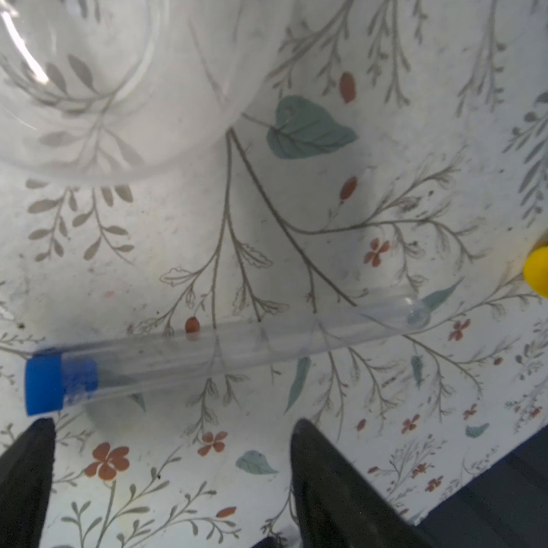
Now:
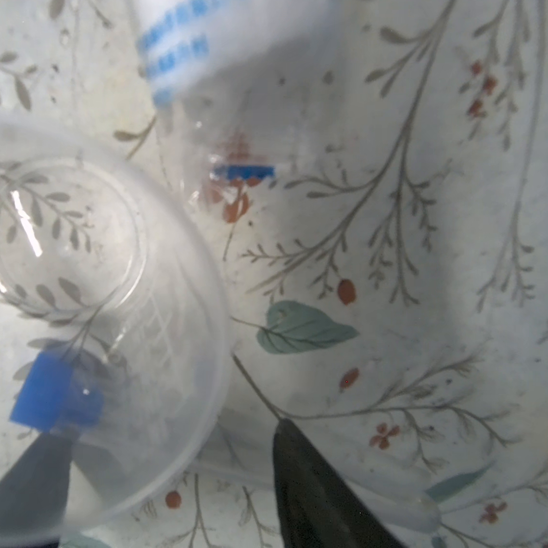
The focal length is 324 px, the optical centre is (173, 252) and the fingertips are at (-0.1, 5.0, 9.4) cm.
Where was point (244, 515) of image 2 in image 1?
[258, 343]
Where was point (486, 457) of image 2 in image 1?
[457, 273]
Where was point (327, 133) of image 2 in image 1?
out of view
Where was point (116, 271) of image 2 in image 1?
[128, 50]
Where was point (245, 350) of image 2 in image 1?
[256, 153]
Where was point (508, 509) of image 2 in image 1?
[470, 326]
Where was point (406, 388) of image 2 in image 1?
[396, 200]
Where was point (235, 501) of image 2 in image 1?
[248, 325]
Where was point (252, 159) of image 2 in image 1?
out of view
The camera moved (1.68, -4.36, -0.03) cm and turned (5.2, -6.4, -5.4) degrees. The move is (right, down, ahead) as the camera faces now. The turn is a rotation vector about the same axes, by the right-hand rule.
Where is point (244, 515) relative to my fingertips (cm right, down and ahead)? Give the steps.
In image 1: (258, 343)
Lens distortion: small, but non-square pixels can throw off triangulation
Estimated depth: about 12.1 cm
Right of the camera: about 2.7 cm
Down from the camera: about 9.2 cm
From the fingertips = (right, down, depth) - fingertips = (2.7, 9.2, 12.1) - (-0.1, 5.0, 9.4) = (2.8, 4.2, 2.7) cm
Between the fingers? no
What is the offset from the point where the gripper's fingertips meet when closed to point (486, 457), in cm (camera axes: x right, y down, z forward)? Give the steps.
In image 1: (457, 273)
Lens distortion: small, but non-square pixels can throw off triangulation
Estimated depth: about 13.3 cm
Right of the camera: about 12.9 cm
Down from the camera: about 7.9 cm
From the fingertips = (right, down, depth) - fingertips = (12.9, 7.9, 13.3) - (-0.1, 5.0, 9.4) = (13.0, 2.9, 3.9) cm
Between the fingers? no
